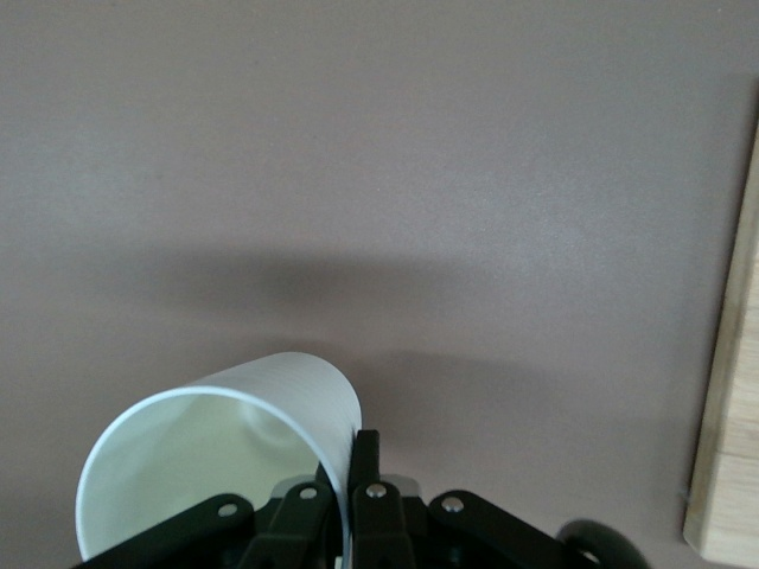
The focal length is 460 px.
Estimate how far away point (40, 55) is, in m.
0.24
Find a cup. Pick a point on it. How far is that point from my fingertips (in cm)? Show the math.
Where the fingertips would meet: at (352, 453), depth ≈ 16.4 cm
Cup: at (254, 426), depth ≈ 20.2 cm
Forward = object depth − fingertip depth = 20.2 − 16.4 = 3.8 cm
Right of the fingertips ≈ -4.6 cm
Down from the fingertips ≈ 0.2 cm
Distance = √(forward² + right² + down²) = √(3.8² + (-4.6)² + 0.2²) = 6.0 cm
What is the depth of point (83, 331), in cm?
24.9
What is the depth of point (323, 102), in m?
0.23
